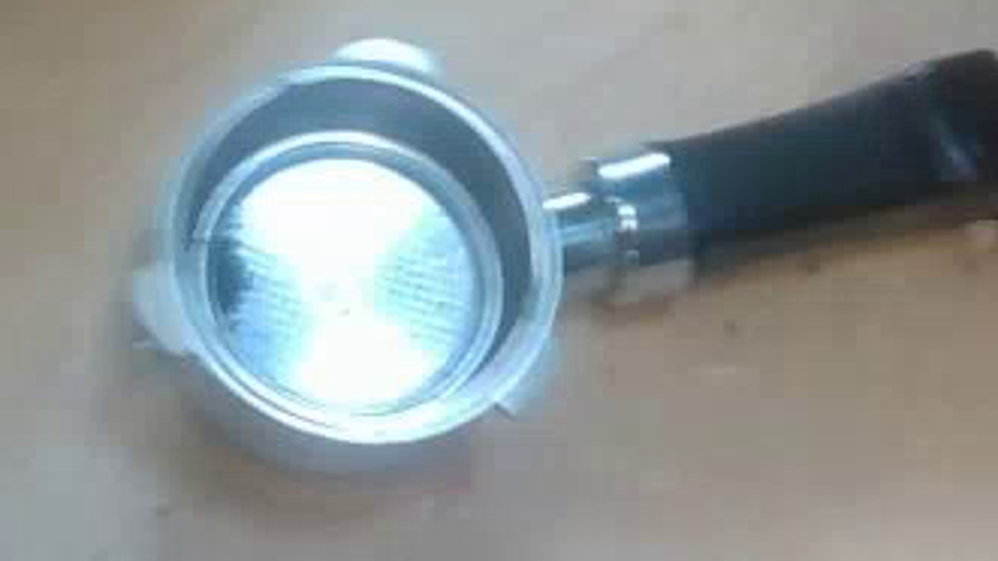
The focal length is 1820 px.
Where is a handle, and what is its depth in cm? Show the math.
Pixel: (936, 143)
Edges: (833, 100), (871, 228)
Size in pixels = sqrt((871 - 833)^2 + (228 - 100)^2) = 134 px
True size: about 2.3 cm
Distance = focal length * true size / size in pixels = 1820 * 2.3 / 134 = 31.2 cm
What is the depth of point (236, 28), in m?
0.336
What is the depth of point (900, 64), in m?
0.365
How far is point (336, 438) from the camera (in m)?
0.271
